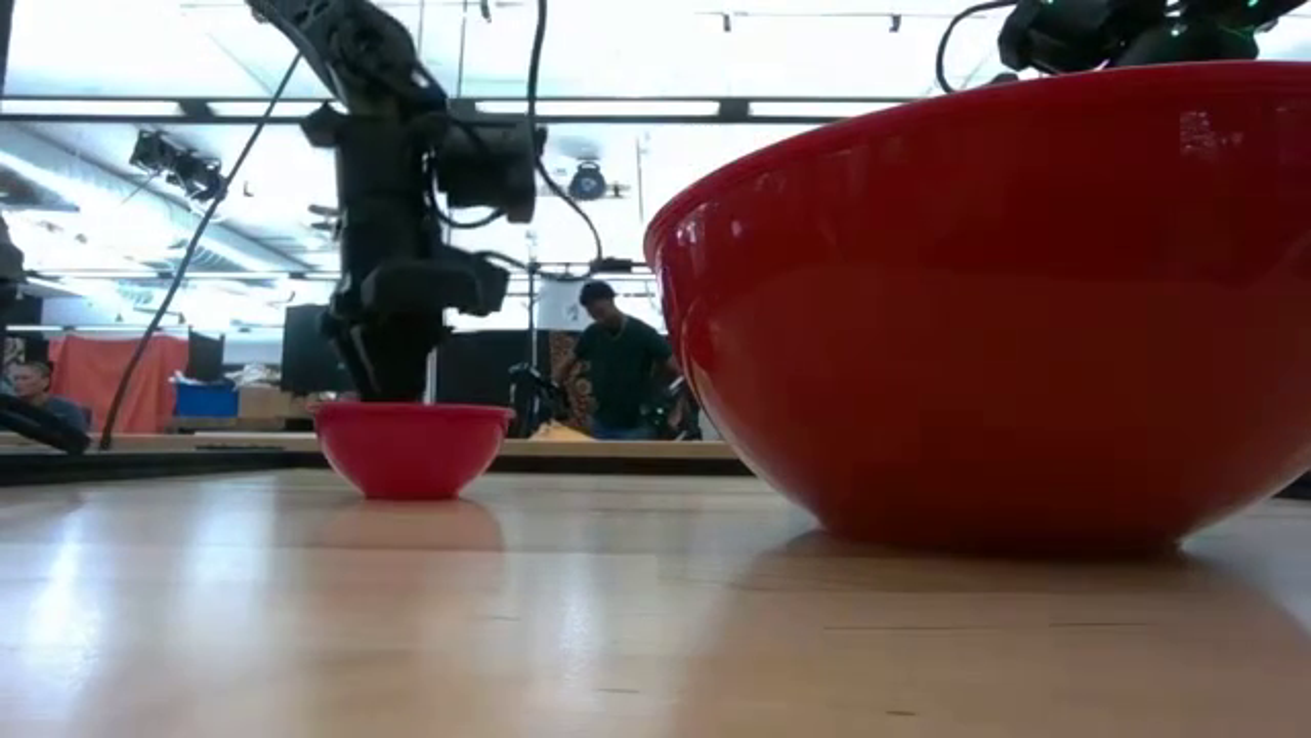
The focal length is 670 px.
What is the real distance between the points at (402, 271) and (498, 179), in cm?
11.9
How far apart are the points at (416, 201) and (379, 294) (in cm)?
10.8
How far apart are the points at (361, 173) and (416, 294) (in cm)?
11.6
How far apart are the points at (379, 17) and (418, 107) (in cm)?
5.9
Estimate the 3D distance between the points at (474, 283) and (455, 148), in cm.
11.2
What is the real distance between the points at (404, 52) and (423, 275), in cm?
16.6
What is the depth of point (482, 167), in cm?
44.9
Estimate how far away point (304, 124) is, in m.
0.43
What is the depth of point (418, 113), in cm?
45.1
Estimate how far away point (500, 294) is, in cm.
47.6
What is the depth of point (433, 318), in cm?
41.9
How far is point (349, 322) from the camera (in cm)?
46.4
